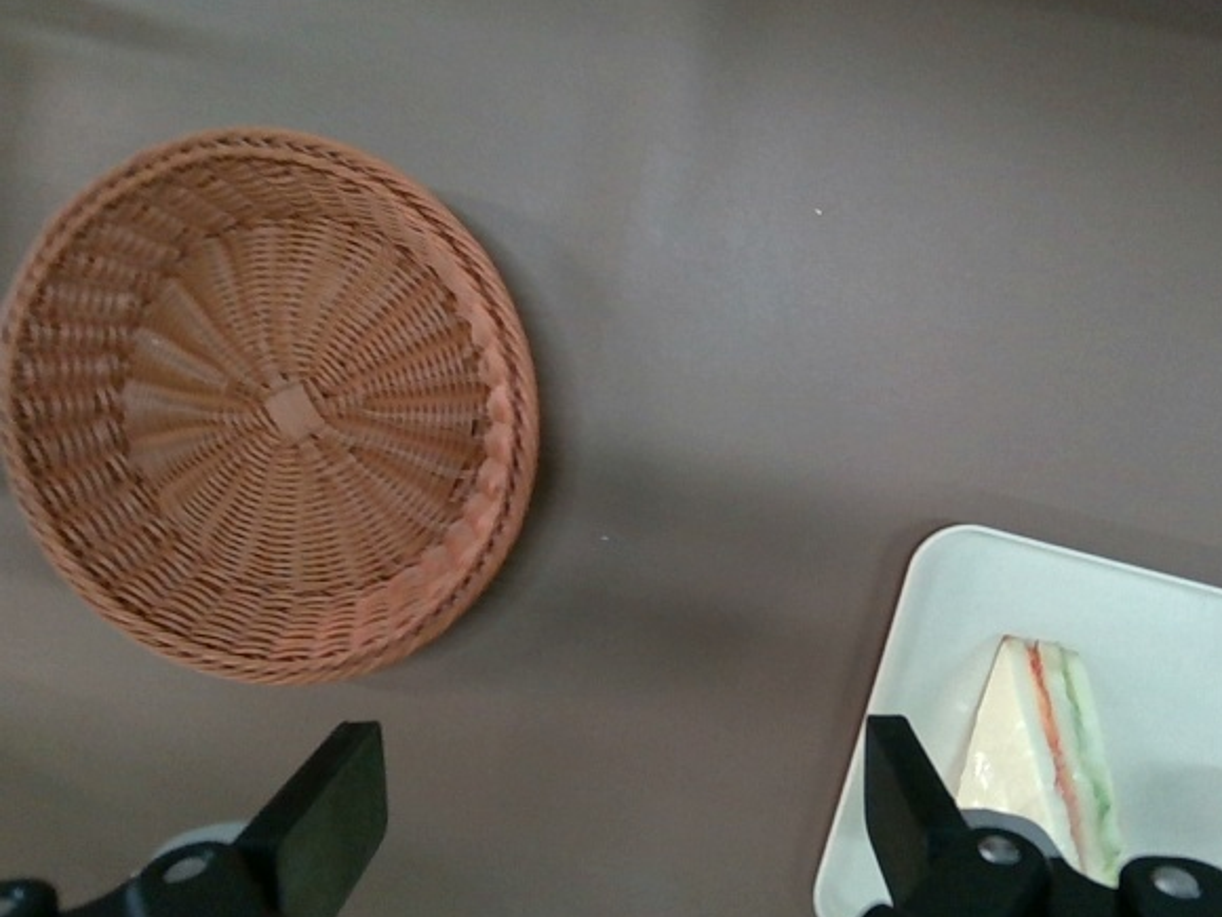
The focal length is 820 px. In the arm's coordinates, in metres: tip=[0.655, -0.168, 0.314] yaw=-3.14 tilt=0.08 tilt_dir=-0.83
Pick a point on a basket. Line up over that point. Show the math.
Basket: pixel (268, 393)
Where the gripper would land: (685, 463)
Error right in the picture ~ -0.240 m
Error up in the picture ~ 0.043 m
Picture right, in the arm's axes = (cos(yaw), sin(yaw)) = (cos(-3.14), sin(-3.14)) = (-1.000, -0.002)
Picture up, in the arm's axes = (-sin(yaw), cos(yaw)) = (0.002, -1.000)
Move = error right * picture right + error up * picture up = -0.240 * (-1.000, -0.002) + 0.043 * (0.002, -1.000) = (0.240, -0.043) m
Target = tip + move = (0.655, -0.168) + (0.240, -0.043) = (0.895, -0.211) m
Distance to move = sqrt(0.240**2 + (-0.043)**2) = 0.244 m
Lined up before moving (within 0.02 m)? 0.244 >= 0.02, so no
